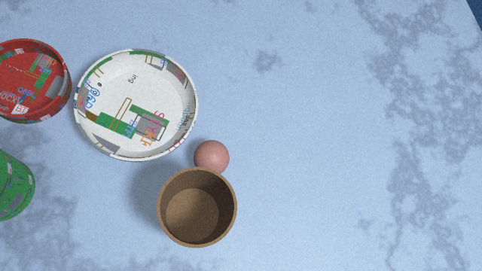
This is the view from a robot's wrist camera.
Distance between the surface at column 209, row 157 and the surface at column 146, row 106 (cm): 10 centimetres
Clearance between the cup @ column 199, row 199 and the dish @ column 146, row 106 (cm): 3 centimetres
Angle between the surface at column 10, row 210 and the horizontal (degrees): 90 degrees
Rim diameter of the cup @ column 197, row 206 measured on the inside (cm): 7 centimetres
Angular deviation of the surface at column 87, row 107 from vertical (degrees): 45 degrees
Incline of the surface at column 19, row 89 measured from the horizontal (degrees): 0 degrees
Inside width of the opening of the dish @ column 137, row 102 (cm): 13 centimetres
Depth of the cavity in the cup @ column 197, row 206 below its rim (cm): 8 centimetres
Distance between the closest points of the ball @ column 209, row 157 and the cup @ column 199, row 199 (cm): 1 centimetre
